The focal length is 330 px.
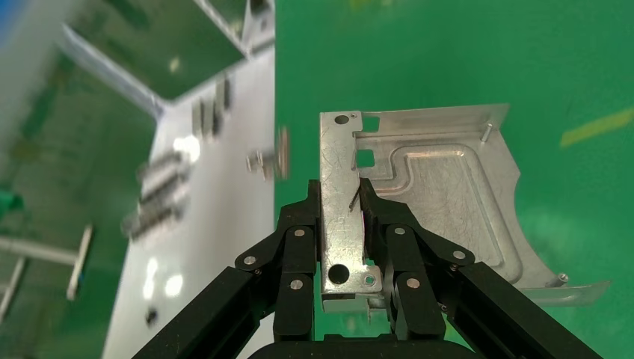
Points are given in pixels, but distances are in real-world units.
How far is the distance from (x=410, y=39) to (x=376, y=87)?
80mm

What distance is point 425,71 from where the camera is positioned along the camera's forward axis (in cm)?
37.6

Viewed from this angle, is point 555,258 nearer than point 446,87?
Yes

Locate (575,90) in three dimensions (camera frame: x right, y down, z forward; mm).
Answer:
(231, -83, 289)

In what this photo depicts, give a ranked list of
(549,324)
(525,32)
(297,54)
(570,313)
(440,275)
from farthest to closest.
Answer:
1. (297,54)
2. (525,32)
3. (570,313)
4. (440,275)
5. (549,324)

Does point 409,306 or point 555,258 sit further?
point 555,258

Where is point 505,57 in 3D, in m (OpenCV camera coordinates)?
(0.195, -0.132, 0.337)

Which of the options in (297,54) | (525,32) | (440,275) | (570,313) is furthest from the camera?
(297,54)

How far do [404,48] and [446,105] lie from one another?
0.112 meters

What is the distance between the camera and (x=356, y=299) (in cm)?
13.5

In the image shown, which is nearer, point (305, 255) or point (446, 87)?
point (305, 255)

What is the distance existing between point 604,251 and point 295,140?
319 mm

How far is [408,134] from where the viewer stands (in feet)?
0.715

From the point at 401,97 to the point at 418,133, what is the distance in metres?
0.172

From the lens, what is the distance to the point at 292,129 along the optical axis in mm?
433

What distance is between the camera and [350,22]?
0.478 meters

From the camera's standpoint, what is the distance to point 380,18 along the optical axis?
453mm

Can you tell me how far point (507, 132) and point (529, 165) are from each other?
39 millimetres

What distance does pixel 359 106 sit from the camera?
39.7 centimetres

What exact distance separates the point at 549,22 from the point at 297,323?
400 mm

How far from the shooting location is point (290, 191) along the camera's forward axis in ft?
1.274

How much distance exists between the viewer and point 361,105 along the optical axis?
0.395m

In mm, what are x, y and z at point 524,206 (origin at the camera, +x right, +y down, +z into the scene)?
(172, 19, 268)
